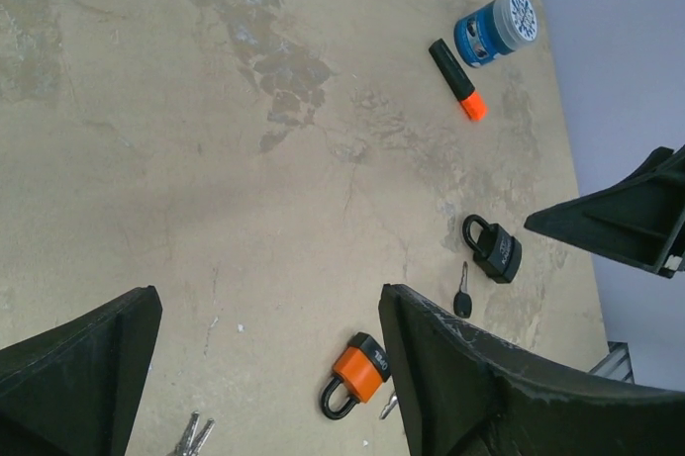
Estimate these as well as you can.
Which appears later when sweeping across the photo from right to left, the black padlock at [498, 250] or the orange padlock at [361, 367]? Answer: the orange padlock
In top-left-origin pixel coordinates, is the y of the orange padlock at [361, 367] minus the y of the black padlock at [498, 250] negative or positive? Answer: positive
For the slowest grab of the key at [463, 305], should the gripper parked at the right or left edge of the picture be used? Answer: left
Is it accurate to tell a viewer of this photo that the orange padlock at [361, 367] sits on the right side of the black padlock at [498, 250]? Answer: no
